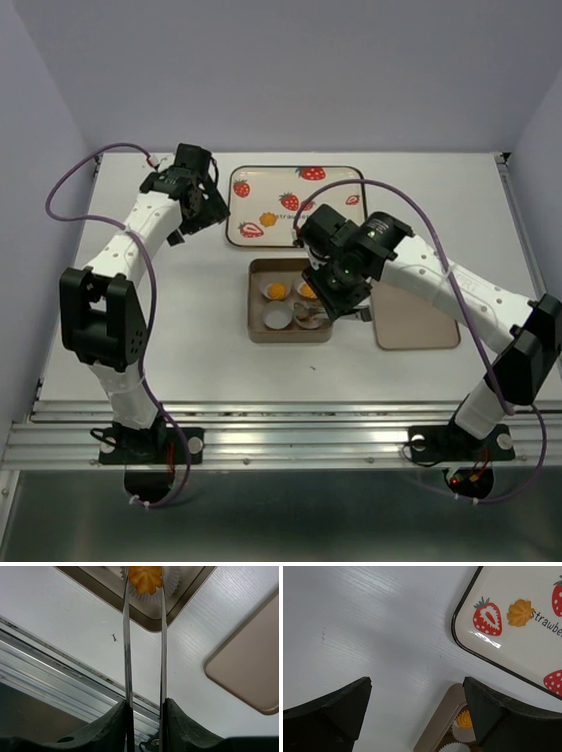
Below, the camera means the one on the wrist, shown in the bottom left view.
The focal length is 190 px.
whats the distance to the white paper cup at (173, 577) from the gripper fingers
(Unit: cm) That's about 16.0 cm.
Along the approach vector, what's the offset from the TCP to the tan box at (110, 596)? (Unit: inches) The tan box at (110, 596) is 5.9 in ahead.
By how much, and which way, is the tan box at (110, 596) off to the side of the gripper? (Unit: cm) Looks like 4.8 cm left.
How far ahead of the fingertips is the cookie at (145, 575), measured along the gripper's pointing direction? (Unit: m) The cookie at (145, 575) is 0.130 m ahead.
